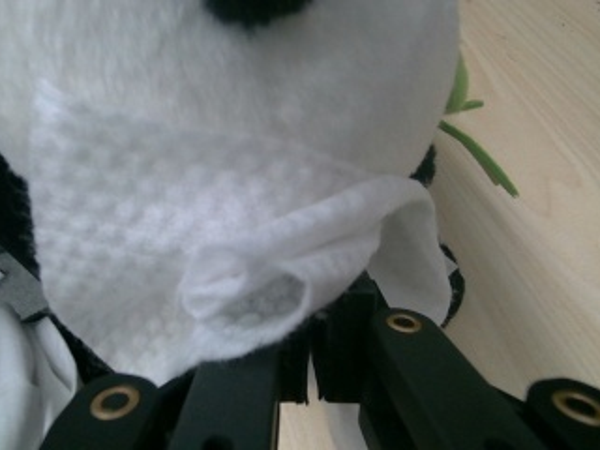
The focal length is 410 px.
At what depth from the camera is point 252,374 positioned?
60mm

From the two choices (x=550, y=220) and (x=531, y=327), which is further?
(x=550, y=220)

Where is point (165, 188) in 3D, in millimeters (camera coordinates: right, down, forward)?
(-29, -8, 86)

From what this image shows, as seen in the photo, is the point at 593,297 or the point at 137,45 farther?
the point at 593,297

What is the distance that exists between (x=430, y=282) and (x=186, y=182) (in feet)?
0.236

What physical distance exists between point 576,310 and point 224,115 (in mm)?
179

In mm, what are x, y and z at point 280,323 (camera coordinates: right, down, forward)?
(-4, 17, 71)

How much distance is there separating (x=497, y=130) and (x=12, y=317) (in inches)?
15.13

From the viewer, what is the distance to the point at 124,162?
0.270ft

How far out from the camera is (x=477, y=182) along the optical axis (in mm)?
229

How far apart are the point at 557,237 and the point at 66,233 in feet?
0.689

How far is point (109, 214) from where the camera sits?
8.5cm

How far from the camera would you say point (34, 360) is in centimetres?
29.7

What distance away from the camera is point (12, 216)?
0.393 m

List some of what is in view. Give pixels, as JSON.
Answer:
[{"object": "folded wipe", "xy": [173, 233]}, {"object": "plush", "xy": [173, 64]}]

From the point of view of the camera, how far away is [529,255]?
20.3cm

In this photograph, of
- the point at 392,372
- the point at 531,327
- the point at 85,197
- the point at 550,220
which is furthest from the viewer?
the point at 550,220

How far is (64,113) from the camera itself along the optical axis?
0.256 ft
